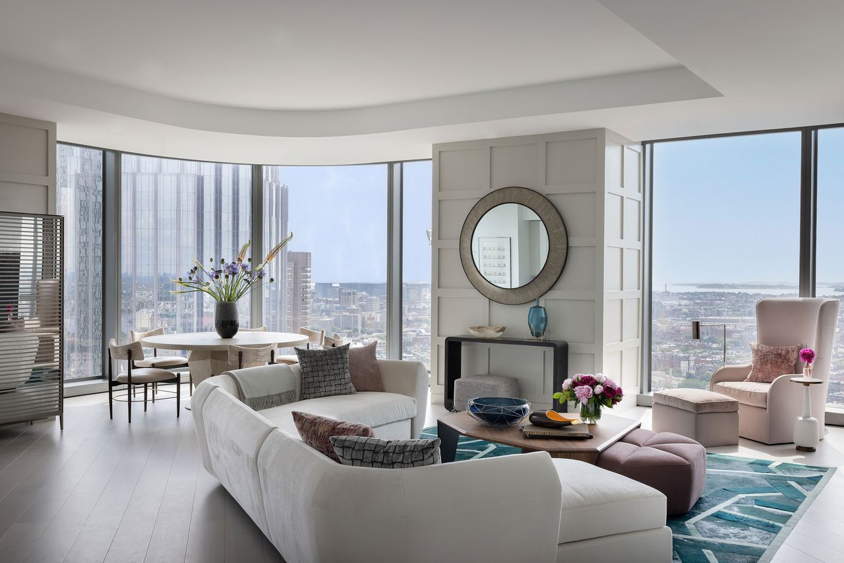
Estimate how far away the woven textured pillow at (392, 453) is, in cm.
227.9
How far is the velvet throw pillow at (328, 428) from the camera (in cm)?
254.1
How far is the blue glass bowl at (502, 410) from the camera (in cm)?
382.3
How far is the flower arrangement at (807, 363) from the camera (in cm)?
489.5
